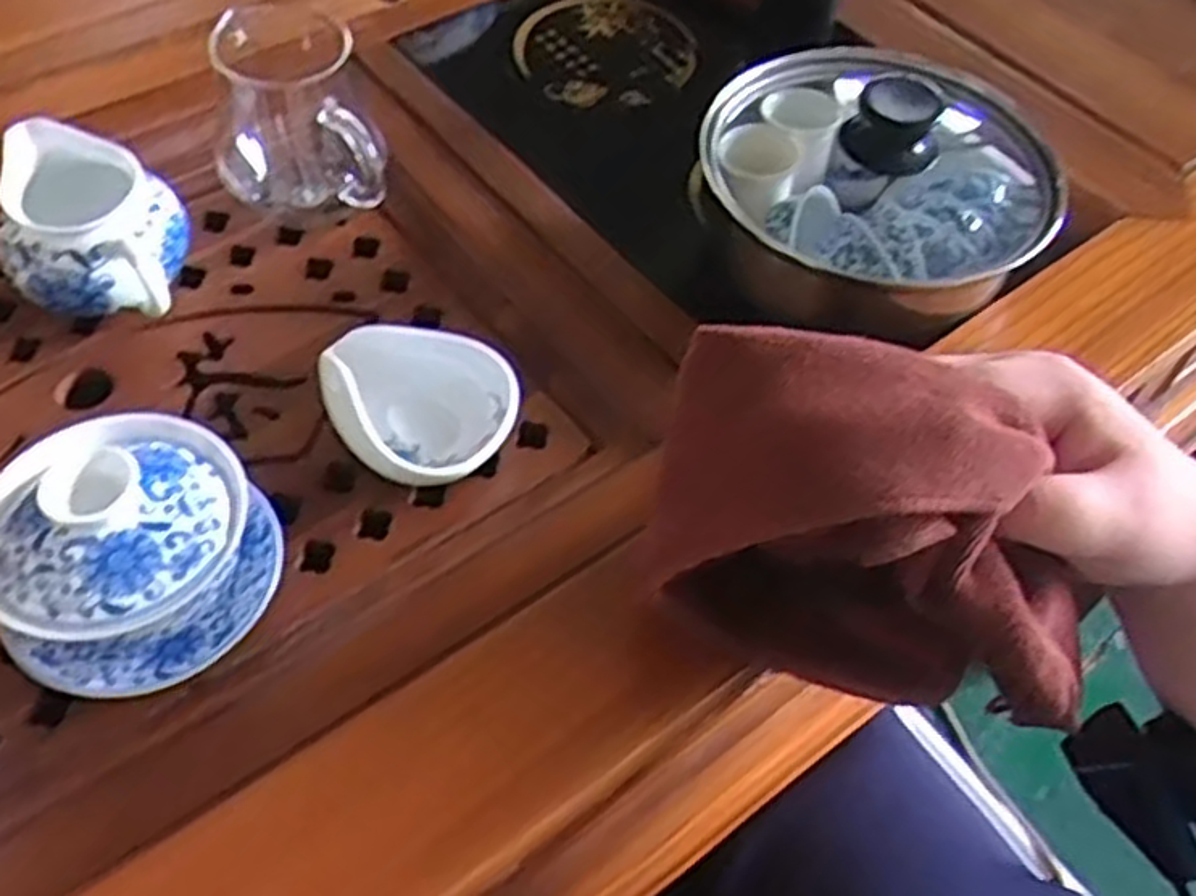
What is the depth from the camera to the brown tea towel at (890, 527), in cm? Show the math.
Edge pixels: (652, 573), (1068, 573)
Real size across the line of sight ~ 13.9 cm
Apparent size = 1068 - 652 = 416 px
Focal length ~ 1070 px
Distance = focal length * real size / apparent size = 1070 * 13.9 / 416 = 35.8 cm
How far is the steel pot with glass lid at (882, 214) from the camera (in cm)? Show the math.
Edge pixels: (701, 197), (1067, 195)
Real size across the line of sight ~ 17.1 cm
Apparent size = sqrt((1067 - 701)**2 + (197 - 195)**2) = 366 px
Distance = focal length * real size / apparent size = 1070 * 17.1 / 366 = 50.0 cm
